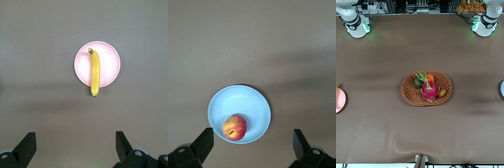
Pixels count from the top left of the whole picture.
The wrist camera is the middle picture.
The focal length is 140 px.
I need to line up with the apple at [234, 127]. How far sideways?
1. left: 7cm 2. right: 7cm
1
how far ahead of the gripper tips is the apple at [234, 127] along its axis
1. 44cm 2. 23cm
2
